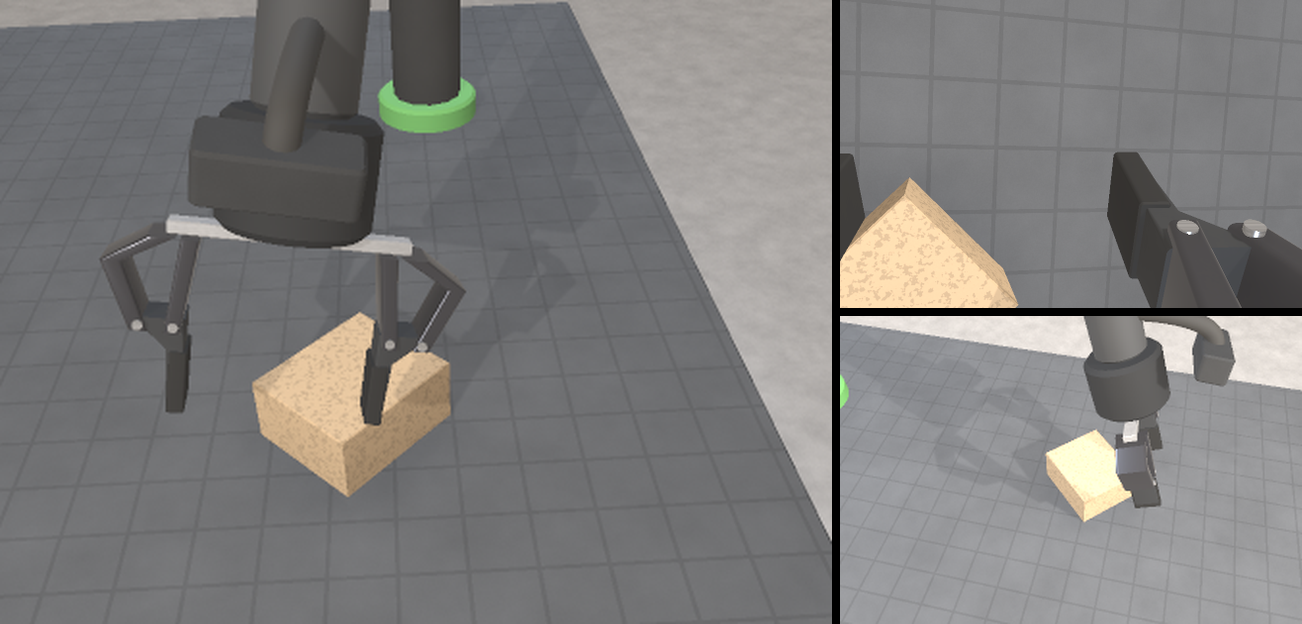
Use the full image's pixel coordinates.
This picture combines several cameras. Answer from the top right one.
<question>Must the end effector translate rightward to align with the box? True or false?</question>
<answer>false</answer>
